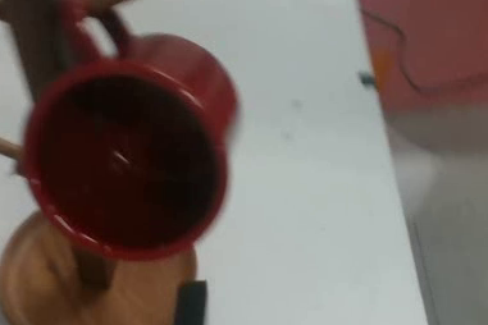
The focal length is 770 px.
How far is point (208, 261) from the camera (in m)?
0.604
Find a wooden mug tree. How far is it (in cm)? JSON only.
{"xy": [80, 305], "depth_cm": 56.7}
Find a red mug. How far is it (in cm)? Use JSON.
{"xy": [124, 164], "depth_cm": 43.2}
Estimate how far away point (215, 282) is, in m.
0.593
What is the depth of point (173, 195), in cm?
42.3
